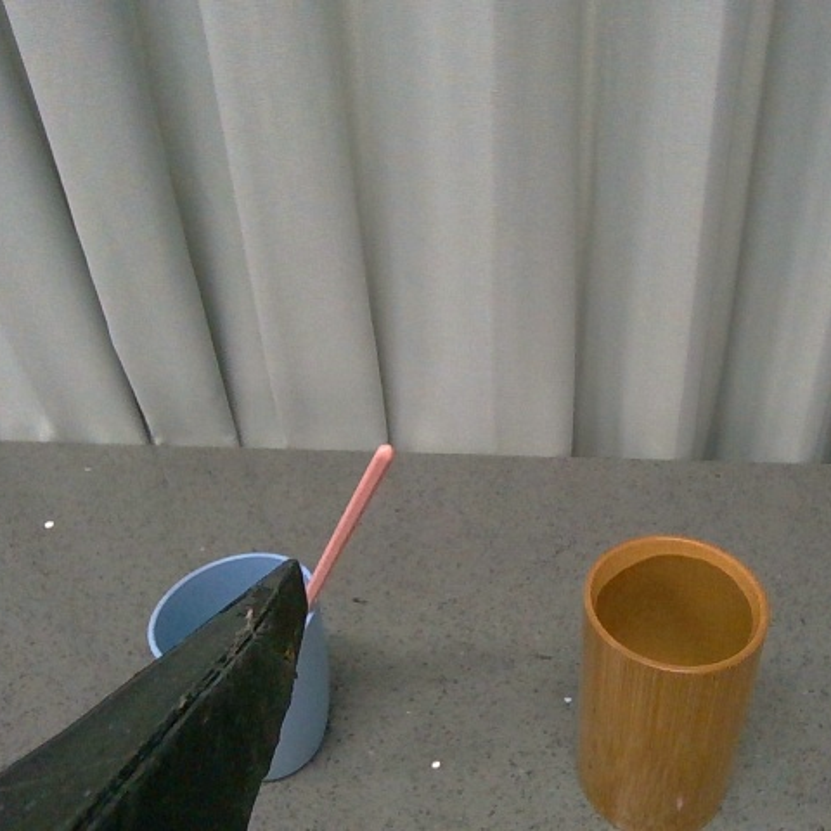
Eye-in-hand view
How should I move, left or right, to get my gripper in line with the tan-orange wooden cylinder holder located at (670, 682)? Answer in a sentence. From the hand's current position, the tan-orange wooden cylinder holder located at (670, 682) is to the right.
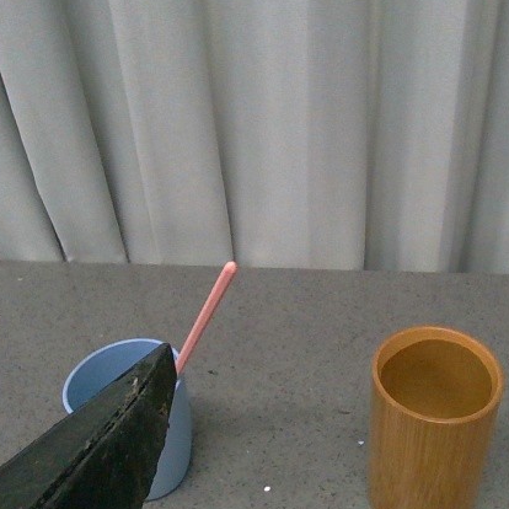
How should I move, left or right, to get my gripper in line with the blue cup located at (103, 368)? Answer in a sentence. From the hand's current position, the blue cup located at (103, 368) is to the left.
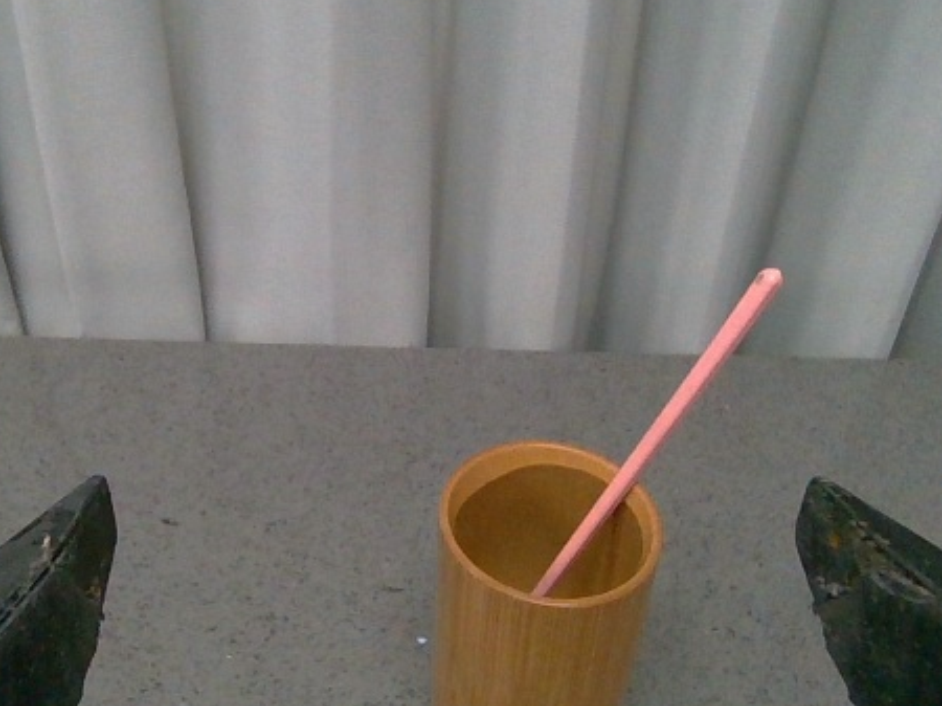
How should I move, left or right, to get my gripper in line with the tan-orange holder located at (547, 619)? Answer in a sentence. From the hand's current position, the tan-orange holder located at (547, 619) is to the right.
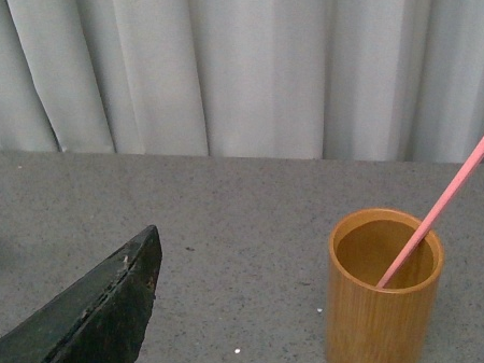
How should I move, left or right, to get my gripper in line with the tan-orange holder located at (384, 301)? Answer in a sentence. From the hand's current position, the tan-orange holder located at (384, 301) is to the right.
